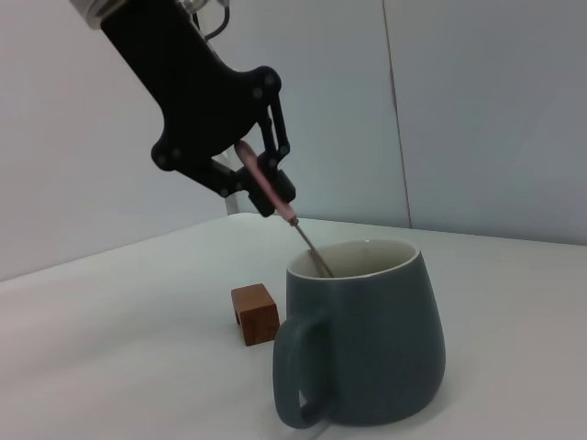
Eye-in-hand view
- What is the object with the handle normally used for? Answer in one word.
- Drinking
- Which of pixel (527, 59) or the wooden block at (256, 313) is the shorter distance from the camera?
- the wooden block at (256, 313)
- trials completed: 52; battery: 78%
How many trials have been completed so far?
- 52 trials
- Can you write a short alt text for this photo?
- A dark robot gripper holds a thin pink-handled tool in a mug on a white table, with a small brown block nearby.
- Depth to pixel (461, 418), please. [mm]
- 305 mm
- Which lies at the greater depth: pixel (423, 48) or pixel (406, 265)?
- pixel (423, 48)
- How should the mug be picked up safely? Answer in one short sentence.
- Hold it by the handle and keep it upright.
